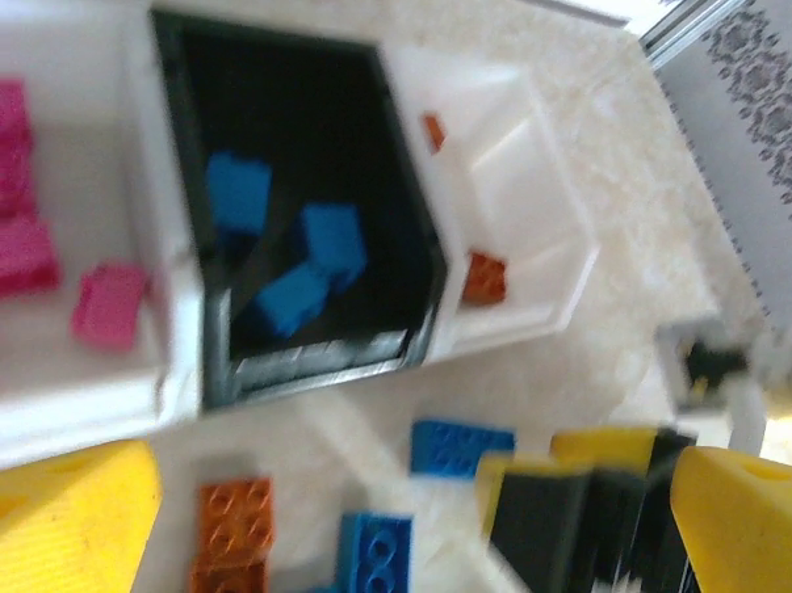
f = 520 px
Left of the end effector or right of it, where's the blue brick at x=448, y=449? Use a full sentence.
Aligning the TCP with the blue brick at x=448, y=449 requires a shift to the right.
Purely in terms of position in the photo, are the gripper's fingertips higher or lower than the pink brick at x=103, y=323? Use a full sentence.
In the photo, the gripper's fingertips appear lower than the pink brick at x=103, y=323.
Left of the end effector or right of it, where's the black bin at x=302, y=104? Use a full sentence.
Aligning the TCP with the black bin at x=302, y=104 requires a shift to the left.
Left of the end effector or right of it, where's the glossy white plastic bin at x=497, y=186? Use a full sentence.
Aligning the TCP with the glossy white plastic bin at x=497, y=186 requires a shift to the right.
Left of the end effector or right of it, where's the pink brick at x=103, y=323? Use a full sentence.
Aligning the TCP with the pink brick at x=103, y=323 requires a shift to the left.
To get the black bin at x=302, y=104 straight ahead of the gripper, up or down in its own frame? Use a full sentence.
For pointing at the black bin at x=302, y=104, the required vertical shift in the tool frame is up.
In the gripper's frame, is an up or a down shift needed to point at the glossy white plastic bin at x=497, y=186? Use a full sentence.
For pointing at the glossy white plastic bin at x=497, y=186, the required vertical shift in the gripper's frame is down.
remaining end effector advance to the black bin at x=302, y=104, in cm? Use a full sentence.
The forward distance from the fingertips along the gripper's pointing direction to the black bin at x=302, y=104 is 25.5 cm.
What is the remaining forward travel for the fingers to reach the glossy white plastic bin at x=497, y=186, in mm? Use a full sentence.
The remaining forward travel before the fingers are even with the glossy white plastic bin at x=497, y=186 is 308 mm.
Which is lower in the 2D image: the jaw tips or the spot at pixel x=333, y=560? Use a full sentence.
In the 2D image, the spot at pixel x=333, y=560 appears lower than the jaw tips.
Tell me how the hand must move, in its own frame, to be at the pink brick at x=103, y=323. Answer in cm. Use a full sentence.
In the end effector's own frame, reaching the pink brick at x=103, y=323 takes a move of 13.2 cm left, 3.9 cm down and 11.7 cm forward.
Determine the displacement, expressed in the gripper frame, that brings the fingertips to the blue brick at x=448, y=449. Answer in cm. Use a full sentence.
The TCP reaches the blue brick at x=448, y=449 after a tool-frame translation of 1.9 cm right, 14.1 cm down and 15.2 cm forward.
